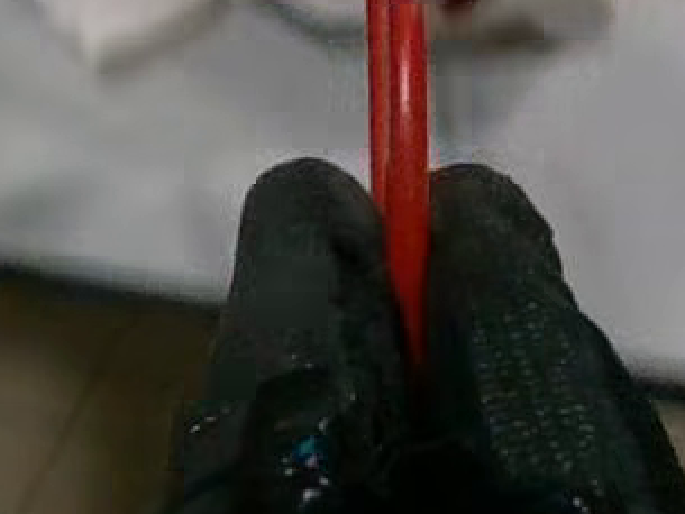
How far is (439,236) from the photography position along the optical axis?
7.9 centimetres

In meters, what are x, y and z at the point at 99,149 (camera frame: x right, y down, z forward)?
(-0.064, -0.028, 0.238)

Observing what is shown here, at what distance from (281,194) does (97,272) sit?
14.2 cm

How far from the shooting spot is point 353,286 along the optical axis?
0.234 ft

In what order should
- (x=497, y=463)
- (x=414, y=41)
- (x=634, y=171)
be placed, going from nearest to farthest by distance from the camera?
(x=497, y=463) < (x=414, y=41) < (x=634, y=171)

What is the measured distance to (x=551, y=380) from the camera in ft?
0.21

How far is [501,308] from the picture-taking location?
0.223ft

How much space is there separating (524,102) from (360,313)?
0.18m

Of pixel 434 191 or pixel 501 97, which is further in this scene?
pixel 501 97

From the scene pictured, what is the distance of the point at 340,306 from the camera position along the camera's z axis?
6.8cm

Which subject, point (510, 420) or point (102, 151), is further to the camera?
point (102, 151)

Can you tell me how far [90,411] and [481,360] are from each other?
88.3 centimetres

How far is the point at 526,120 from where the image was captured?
232mm

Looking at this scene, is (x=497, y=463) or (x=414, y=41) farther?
(x=414, y=41)

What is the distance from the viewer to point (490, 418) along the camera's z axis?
2.43 inches

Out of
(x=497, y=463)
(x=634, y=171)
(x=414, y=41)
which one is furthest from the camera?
(x=634, y=171)

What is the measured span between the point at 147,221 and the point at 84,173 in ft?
0.08

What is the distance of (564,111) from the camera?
233mm

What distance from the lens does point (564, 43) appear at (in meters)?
0.25

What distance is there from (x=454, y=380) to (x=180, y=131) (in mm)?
186

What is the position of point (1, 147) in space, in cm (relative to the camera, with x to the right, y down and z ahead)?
(-9.1, -2.9, 24.1)

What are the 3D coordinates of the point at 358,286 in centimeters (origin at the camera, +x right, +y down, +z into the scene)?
(0.1, 0.2, 7.2)

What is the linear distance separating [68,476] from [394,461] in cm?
86.5
